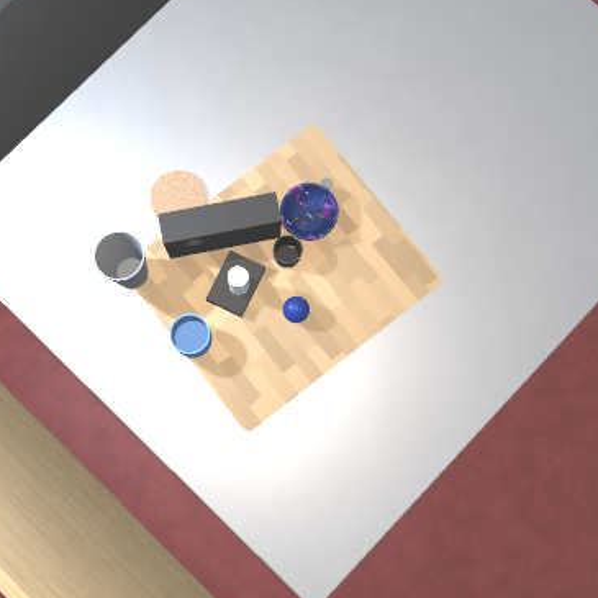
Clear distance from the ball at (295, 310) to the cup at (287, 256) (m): 0.049
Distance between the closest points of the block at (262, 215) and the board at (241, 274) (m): 0.009
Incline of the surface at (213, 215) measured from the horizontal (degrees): 0
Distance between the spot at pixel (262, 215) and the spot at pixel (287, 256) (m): 0.106
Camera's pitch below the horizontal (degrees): 78
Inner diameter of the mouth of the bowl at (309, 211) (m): 0.085
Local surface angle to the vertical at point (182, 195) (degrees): 90
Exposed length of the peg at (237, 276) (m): 0.063
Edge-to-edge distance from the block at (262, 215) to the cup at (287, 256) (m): 0.009
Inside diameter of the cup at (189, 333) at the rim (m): 0.057
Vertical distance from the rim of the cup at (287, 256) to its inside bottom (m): 0.041
